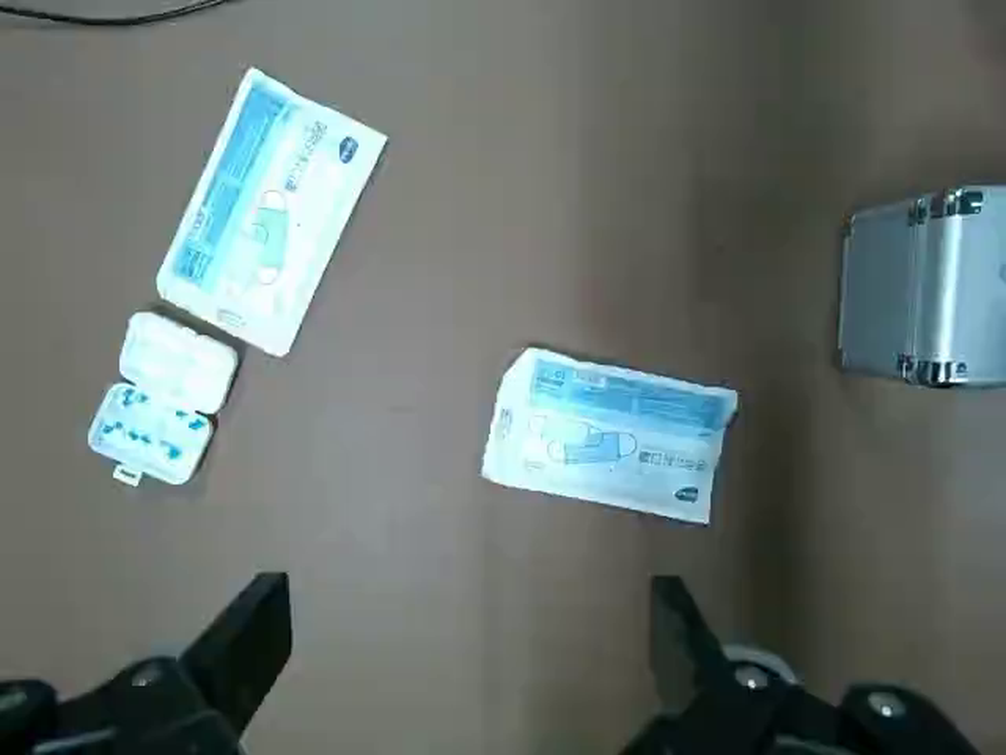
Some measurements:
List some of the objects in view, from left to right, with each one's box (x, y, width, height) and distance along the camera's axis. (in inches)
white plastic pill case: [88, 311, 151, 173], 24.6 in
white blue medical packet: [157, 69, 230, 286], 23.5 in
white blue medical packet: [483, 349, 254, 175], 24.5 in
silver metal case: [838, 186, 168, 201], 19.5 in

